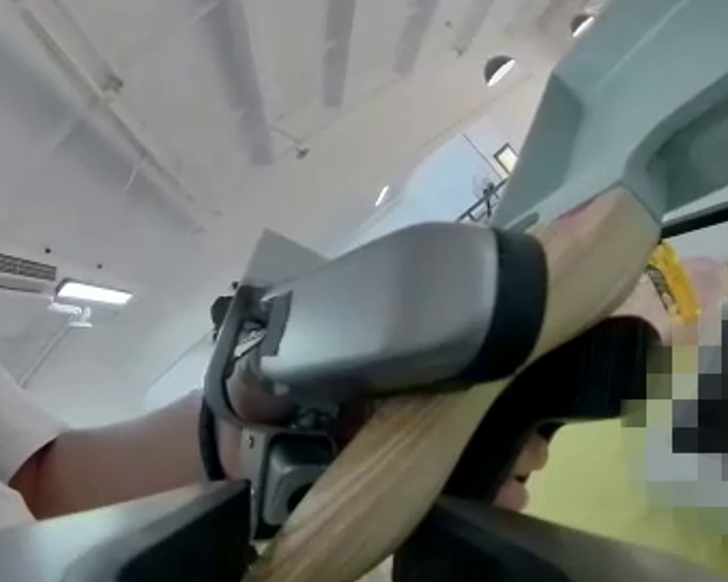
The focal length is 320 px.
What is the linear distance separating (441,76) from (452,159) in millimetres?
1486

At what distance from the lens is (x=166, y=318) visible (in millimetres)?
4259

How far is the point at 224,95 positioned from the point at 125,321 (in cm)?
343.6

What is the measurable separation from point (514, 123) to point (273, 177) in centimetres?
450.6

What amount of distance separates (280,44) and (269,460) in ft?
13.777

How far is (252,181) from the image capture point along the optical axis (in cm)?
465.2

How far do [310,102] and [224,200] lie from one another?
1.937 m

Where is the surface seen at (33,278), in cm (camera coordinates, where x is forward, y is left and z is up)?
(177.7, 251.6, 17.6)

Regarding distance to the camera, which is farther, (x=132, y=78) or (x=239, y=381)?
(x=132, y=78)

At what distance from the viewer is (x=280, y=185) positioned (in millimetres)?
4720

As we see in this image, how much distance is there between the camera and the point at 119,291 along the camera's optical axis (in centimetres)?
306.5

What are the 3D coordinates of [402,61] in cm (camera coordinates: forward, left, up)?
(490.0, -70.1, 380.0)

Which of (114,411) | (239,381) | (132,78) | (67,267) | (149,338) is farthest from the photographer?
(149,338)

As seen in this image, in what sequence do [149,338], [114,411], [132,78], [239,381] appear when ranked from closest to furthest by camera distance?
1. [239,381]
2. [132,78]
3. [114,411]
4. [149,338]

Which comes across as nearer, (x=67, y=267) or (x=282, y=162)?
(x=67, y=267)

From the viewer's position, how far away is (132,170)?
8.994 feet

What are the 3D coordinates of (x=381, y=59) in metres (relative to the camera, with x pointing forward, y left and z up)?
(4.635, -0.335, 3.638)

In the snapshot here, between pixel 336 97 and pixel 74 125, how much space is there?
370.7 cm

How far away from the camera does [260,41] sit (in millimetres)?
2723

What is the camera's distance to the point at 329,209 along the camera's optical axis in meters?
4.952

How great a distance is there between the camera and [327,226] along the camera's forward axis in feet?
16.313

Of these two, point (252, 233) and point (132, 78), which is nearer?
point (132, 78)

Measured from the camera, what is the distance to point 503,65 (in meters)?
3.884
